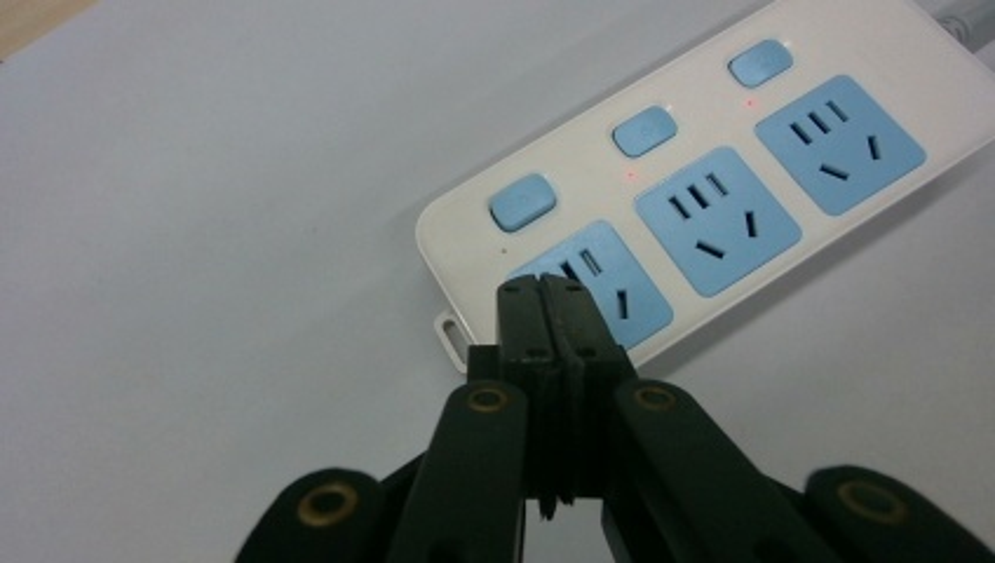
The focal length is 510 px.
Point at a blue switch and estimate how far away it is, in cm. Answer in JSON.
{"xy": [766, 59], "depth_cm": 15.2}
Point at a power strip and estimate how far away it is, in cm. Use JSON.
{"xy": [702, 181], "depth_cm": 14.4}
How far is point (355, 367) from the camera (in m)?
0.169
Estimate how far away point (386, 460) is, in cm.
16.0
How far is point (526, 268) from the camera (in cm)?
14.2
